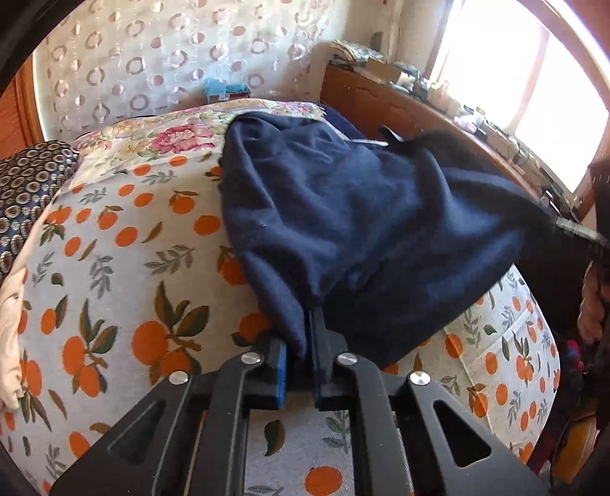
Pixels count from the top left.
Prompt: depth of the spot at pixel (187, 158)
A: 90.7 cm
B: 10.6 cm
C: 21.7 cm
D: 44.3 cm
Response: C

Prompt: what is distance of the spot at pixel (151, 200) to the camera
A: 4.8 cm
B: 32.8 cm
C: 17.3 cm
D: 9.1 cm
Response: C

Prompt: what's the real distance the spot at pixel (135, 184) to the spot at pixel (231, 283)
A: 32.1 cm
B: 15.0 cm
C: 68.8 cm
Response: B

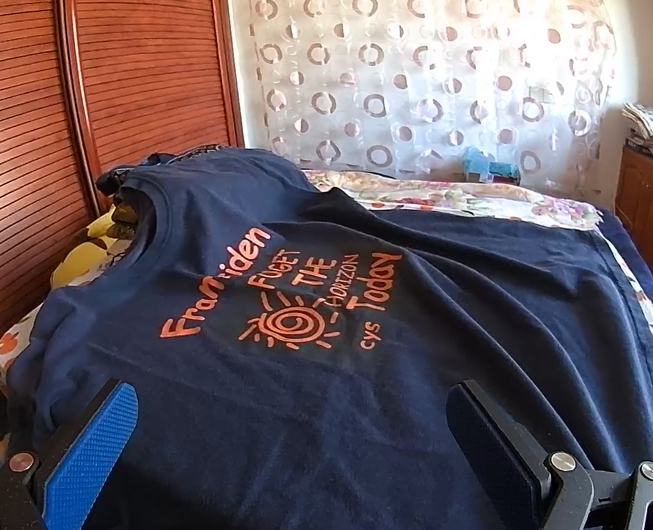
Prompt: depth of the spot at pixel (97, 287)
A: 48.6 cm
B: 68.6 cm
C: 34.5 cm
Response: C

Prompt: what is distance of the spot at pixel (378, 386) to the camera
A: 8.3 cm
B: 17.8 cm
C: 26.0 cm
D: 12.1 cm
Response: C

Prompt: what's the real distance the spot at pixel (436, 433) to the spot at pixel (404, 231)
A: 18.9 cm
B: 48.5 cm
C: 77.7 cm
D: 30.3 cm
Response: D

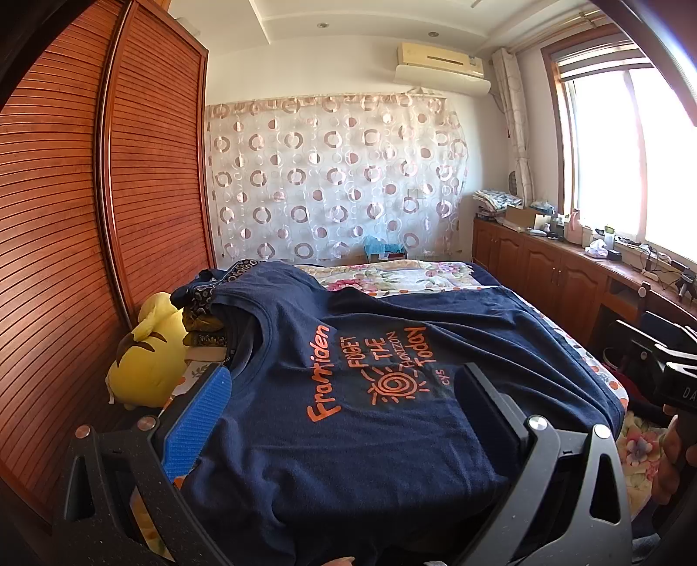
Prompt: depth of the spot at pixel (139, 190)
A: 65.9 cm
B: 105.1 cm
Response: A

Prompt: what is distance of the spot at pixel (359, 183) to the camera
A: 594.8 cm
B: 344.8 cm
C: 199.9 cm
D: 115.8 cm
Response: C

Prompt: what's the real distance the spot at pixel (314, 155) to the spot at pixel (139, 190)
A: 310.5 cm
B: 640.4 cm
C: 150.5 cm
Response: C

